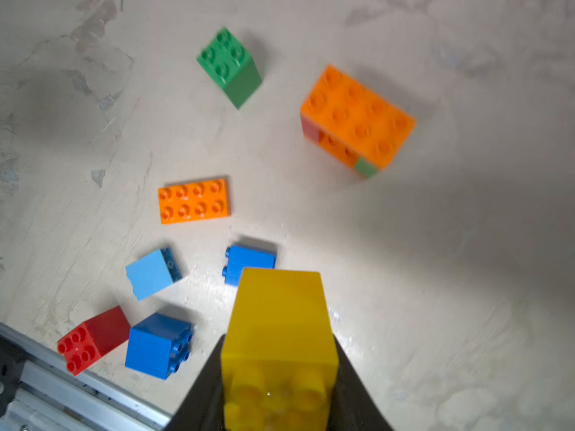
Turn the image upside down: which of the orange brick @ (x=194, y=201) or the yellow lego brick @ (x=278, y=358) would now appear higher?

the yellow lego brick

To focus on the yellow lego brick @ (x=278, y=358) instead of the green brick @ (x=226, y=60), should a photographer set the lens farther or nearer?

nearer

